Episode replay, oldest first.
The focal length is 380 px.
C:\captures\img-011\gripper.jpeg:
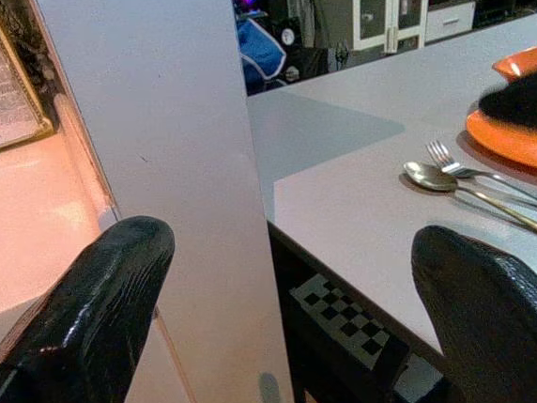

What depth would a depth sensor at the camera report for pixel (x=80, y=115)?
~17.7 cm
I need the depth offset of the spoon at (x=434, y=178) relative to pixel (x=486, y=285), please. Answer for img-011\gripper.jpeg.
~32.2 cm
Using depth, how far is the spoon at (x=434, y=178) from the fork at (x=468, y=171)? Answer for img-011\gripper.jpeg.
~3.6 cm
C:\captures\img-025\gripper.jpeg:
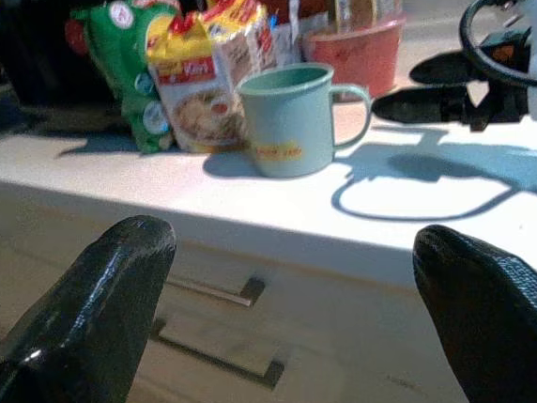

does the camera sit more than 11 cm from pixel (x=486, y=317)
no
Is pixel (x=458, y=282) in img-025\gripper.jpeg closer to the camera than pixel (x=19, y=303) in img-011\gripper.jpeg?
yes
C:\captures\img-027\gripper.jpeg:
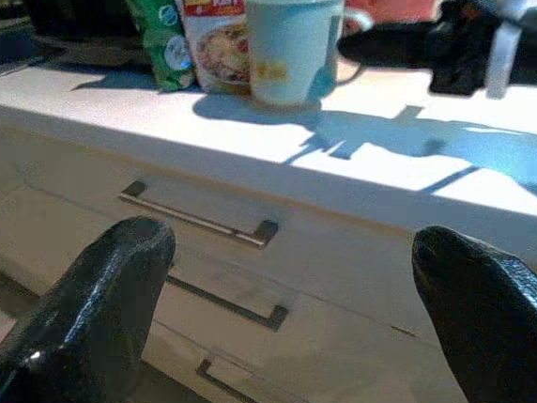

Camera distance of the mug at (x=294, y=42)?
~29.3 cm
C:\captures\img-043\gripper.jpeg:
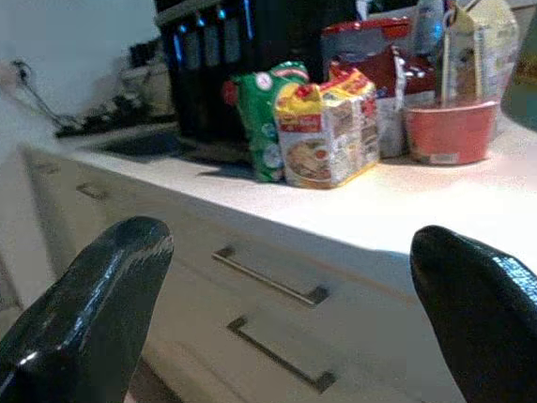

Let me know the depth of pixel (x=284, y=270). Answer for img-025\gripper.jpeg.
~30.9 cm
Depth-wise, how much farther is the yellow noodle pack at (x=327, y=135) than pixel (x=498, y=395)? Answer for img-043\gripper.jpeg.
~41.1 cm
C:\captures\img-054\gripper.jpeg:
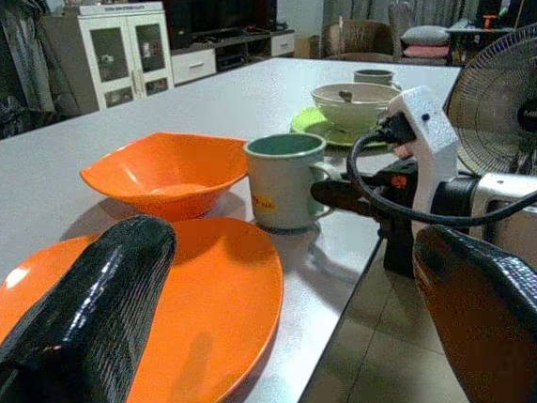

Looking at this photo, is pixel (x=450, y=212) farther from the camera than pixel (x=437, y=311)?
yes
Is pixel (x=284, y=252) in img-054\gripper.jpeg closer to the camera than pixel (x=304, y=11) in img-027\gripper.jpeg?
no
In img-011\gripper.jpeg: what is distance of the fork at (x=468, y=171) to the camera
~39.8 cm
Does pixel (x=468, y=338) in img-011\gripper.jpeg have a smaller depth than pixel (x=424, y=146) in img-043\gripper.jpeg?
yes
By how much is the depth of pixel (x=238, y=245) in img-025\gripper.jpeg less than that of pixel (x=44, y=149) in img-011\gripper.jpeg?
9.4 cm
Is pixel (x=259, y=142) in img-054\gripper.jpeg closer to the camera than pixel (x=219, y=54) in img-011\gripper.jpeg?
no
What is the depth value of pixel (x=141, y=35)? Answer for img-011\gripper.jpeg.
~17.8 cm
